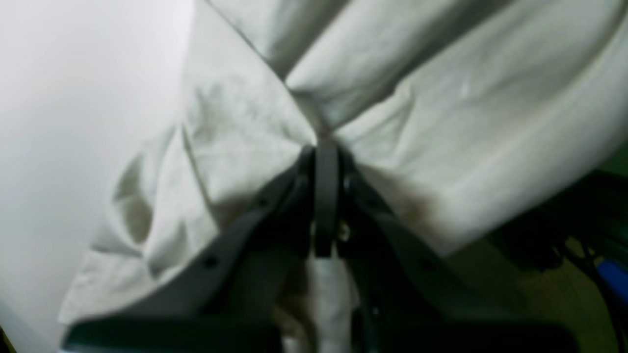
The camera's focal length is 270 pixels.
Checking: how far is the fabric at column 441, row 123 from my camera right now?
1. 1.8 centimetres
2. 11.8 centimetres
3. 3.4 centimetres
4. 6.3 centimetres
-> 2
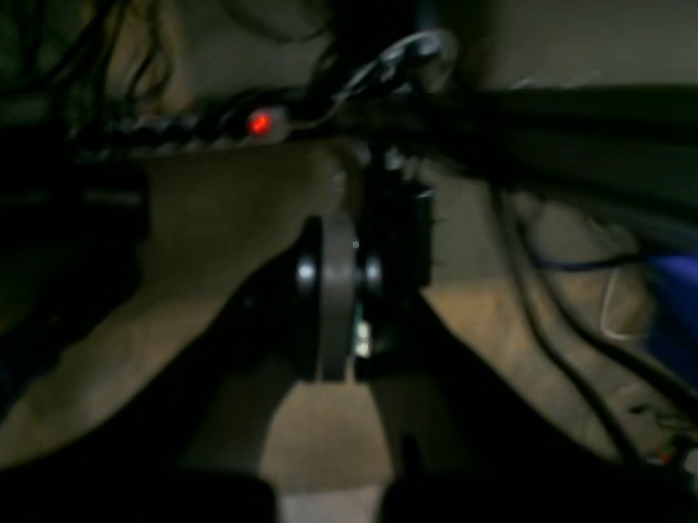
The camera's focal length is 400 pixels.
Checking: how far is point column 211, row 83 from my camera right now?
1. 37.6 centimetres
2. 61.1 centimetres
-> 2
